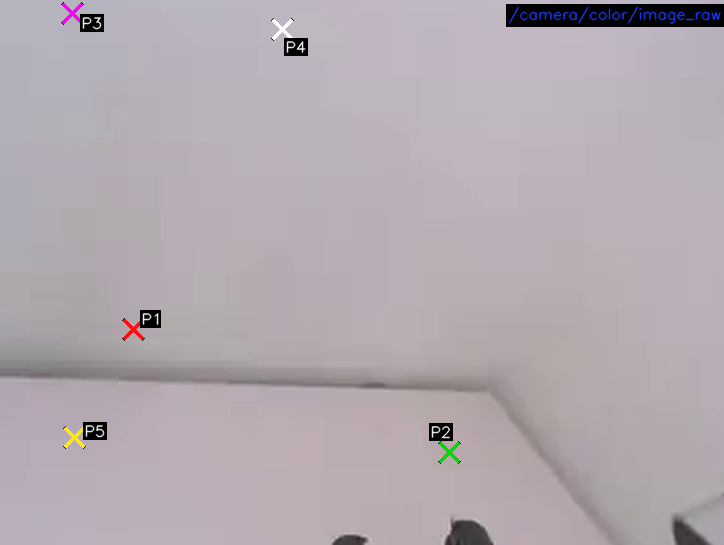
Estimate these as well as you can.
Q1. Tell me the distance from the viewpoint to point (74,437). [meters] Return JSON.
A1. {"answer_m": 0.574}

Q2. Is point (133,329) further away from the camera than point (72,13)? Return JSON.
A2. {"answer": true}

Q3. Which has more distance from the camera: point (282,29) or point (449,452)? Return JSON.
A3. {"answer": "point (449,452)"}

